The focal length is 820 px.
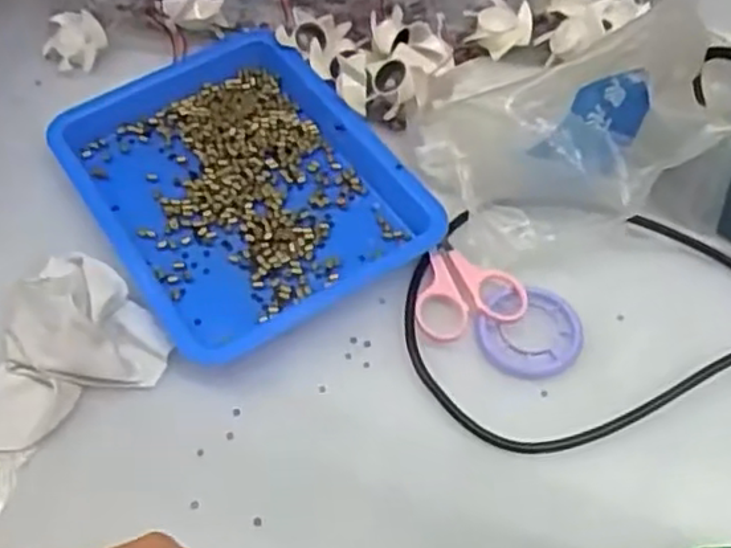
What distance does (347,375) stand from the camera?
455 mm

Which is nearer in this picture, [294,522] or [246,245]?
[294,522]

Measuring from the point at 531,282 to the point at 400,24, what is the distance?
191 millimetres

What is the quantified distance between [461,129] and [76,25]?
0.918 ft

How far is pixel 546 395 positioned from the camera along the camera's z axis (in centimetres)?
45.0

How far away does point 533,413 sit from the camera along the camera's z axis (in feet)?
1.452

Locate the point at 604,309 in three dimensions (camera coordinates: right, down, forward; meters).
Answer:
(0.135, 0.020, 0.478)

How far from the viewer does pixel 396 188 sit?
1.671ft

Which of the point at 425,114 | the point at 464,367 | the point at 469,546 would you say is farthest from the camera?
the point at 425,114

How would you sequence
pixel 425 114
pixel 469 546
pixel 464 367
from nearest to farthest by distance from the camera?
pixel 469 546, pixel 464 367, pixel 425 114

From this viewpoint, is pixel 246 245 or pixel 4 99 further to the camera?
pixel 4 99

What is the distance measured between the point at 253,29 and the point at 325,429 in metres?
0.299

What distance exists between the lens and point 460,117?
0.497 m

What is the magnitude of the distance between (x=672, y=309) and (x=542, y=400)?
94mm

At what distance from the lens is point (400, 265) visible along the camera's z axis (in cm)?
48.0

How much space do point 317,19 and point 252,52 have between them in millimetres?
50

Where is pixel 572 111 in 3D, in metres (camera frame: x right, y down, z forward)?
(0.120, -0.094, 0.487)

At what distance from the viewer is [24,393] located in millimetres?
440

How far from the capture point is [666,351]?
457 mm

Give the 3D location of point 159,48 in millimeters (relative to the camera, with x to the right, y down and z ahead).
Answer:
(-151, -165, 591)

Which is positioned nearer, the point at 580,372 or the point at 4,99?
the point at 580,372

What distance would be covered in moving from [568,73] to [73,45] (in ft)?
1.084

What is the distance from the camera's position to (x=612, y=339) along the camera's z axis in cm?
47.1
